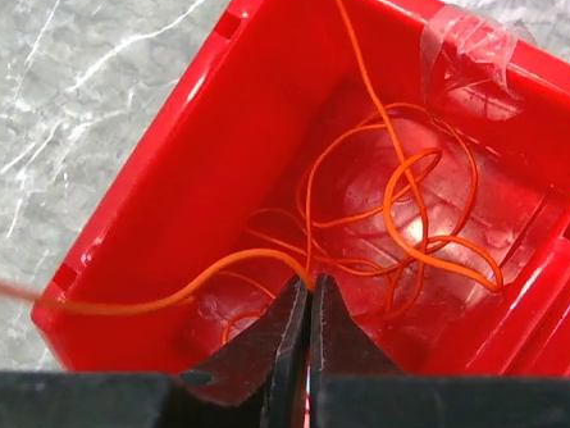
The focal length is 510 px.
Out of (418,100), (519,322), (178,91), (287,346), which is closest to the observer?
(287,346)

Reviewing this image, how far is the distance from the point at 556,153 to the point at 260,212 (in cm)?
11.7

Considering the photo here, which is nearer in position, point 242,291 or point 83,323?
point 83,323

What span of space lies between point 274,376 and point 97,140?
0.688ft

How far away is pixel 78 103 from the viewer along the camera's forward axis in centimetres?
26.3

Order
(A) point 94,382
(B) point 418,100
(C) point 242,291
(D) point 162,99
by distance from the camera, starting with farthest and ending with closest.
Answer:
(D) point 162,99
(C) point 242,291
(B) point 418,100
(A) point 94,382

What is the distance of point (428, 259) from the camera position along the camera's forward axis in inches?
6.42

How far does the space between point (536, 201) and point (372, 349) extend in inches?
5.09

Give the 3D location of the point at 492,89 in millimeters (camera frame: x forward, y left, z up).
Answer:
(135, -57, 35)

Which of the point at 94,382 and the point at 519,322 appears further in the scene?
the point at 519,322

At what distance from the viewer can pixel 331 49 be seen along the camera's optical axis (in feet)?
0.601

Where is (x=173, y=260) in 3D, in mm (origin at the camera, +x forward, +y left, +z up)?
(182, 39, -17)

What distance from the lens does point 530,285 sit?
0.117 m

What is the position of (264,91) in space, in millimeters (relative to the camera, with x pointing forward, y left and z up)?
(172, 7, 41)

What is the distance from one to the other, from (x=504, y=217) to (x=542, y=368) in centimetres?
8.8

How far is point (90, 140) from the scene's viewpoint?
0.258 m

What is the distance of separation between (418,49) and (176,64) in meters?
0.140

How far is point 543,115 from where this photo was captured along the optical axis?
13.1 cm

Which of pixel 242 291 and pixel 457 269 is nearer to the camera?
pixel 457 269

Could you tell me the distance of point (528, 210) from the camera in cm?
18.6

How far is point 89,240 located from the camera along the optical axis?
6.03 inches

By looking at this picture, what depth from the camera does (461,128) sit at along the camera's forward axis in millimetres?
181

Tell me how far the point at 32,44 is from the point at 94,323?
0.593ft
